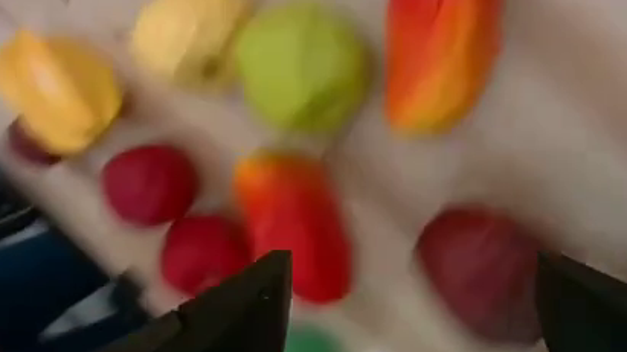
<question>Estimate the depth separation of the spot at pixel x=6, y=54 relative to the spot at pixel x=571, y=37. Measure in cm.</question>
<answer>Close to 12.4 cm.</answer>
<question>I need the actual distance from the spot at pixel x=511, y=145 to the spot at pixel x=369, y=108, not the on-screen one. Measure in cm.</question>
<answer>About 9.0 cm apart.</answer>
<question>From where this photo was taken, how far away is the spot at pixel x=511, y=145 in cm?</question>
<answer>I'd estimate 28.1 cm.</answer>
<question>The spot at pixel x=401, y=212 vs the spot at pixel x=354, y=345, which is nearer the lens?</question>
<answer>It looks like the spot at pixel x=401, y=212 is nearer.</answer>
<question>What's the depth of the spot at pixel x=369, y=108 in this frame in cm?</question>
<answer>Its depth is about 31.5 cm.</answer>
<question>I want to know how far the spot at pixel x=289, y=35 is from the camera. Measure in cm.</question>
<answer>Approximately 25.6 cm.</answer>
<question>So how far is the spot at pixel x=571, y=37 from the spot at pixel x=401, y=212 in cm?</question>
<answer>Just about 14.7 cm.</answer>
